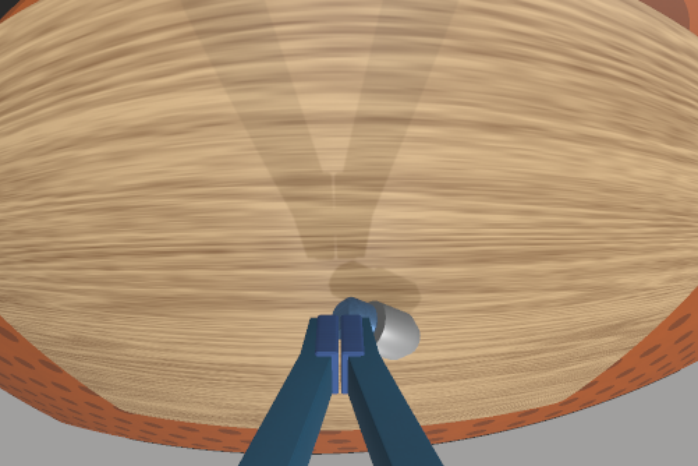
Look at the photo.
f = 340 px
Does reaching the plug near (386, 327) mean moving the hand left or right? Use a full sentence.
With respect to the fingers, the plug near (386, 327) is located on the right.

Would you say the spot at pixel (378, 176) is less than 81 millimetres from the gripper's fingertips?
Yes.

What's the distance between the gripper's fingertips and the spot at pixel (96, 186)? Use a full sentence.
Measured at the fingertips, my distance to the spot at pixel (96, 186) is 99 millimetres.

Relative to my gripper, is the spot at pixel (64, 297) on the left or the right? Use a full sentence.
To center on the spot at pixel (64, 297), the arm must translate left.

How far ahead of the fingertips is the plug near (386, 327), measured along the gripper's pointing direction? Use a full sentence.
In the pointing direction, the distance still to close between the jaws and the plug near (386, 327) is 9 millimetres.

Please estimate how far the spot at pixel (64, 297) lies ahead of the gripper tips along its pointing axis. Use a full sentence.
The forward distance from the fingertips along the tool axis to the spot at pixel (64, 297) is 24 millimetres.

